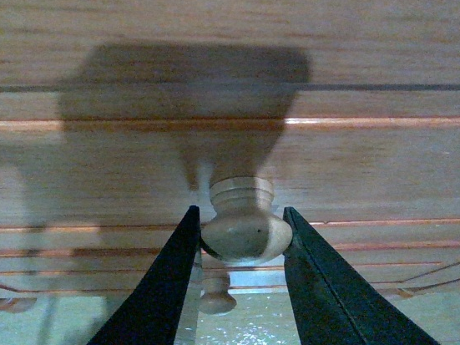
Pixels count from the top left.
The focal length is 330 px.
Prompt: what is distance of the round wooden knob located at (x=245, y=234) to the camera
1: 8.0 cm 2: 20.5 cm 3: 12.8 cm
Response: 1

